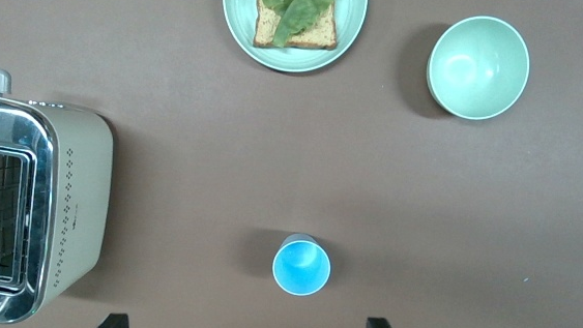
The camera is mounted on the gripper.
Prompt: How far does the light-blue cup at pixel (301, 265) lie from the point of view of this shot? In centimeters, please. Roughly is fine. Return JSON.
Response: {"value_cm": 61}

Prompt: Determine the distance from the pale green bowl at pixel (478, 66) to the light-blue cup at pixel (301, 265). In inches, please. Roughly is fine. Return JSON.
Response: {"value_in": 15}

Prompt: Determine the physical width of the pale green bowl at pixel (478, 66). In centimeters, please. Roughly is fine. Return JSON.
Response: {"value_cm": 13}

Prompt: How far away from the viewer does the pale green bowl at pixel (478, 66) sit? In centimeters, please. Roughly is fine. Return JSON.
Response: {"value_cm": 57}

